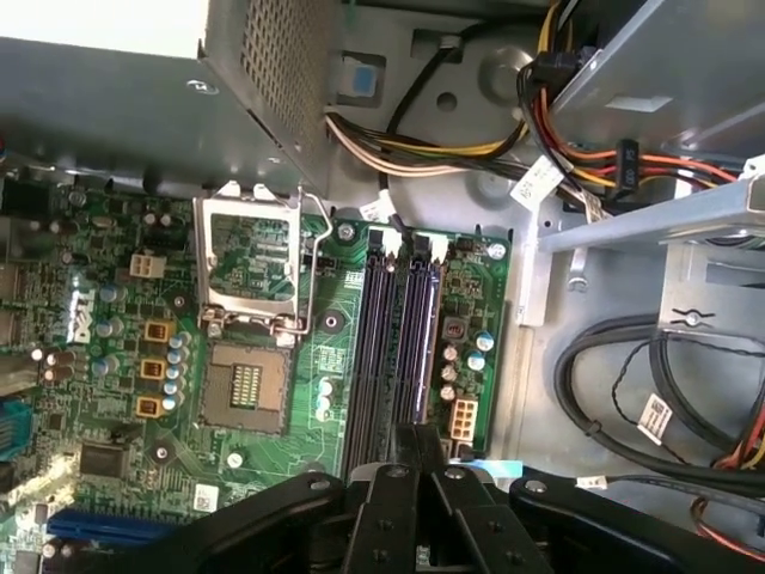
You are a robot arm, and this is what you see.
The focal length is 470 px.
Can I get the width of the chip socket located at <245, 377> (centimetres)? Return JSON.
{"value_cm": 3.9}
Distance, the motherboard located at <208, 349> to the chip socket located at <245, 377> (centimetres)? Return JSON.
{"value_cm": 2.2}
